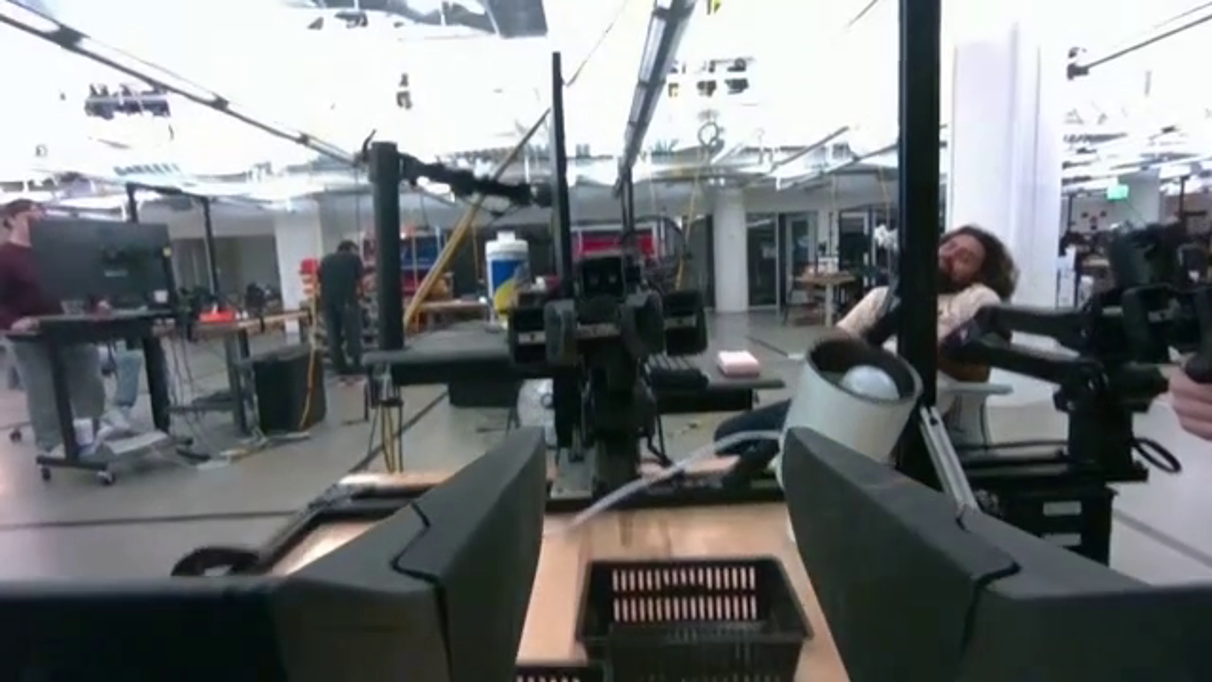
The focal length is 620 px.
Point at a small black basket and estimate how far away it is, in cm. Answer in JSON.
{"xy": [684, 622], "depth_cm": 49.8}
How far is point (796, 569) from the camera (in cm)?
56.5
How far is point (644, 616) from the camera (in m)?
0.50
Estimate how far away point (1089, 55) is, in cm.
378.2
